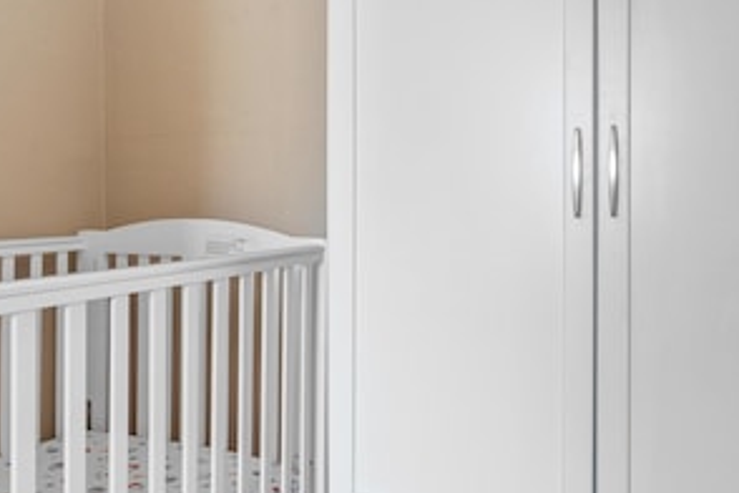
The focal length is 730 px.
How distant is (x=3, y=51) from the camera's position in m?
1.92

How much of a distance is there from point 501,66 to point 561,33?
0.38 ft

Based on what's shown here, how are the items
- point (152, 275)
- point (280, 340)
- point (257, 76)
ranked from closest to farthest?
point (152, 275) → point (280, 340) → point (257, 76)

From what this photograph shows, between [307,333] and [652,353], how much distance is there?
2.62 feet

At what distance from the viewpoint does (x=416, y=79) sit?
1377 mm

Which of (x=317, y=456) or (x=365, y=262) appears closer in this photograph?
(x=365, y=262)

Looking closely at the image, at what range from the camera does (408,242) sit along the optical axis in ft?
4.63

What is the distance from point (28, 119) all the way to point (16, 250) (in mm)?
419

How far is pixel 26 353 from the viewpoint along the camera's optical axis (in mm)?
937

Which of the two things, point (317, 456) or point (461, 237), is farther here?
point (317, 456)

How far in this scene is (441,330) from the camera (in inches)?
54.9

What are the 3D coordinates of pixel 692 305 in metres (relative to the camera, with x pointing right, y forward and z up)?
(0.51, 1.22, -0.09)

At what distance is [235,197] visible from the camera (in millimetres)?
2098

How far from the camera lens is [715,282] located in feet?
3.97

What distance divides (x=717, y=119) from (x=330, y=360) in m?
0.83

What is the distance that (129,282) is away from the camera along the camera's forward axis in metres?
1.09

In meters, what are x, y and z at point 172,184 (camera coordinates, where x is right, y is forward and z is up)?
(-0.61, 2.19, 0.19)

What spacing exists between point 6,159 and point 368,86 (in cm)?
115

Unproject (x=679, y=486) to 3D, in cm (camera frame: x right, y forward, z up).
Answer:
(49, 125, -38)

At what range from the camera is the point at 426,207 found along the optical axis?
1.39 m

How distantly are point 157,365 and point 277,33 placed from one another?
3.75 feet

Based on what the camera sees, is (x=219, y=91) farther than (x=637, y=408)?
Yes

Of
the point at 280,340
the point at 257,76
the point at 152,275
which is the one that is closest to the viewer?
the point at 152,275
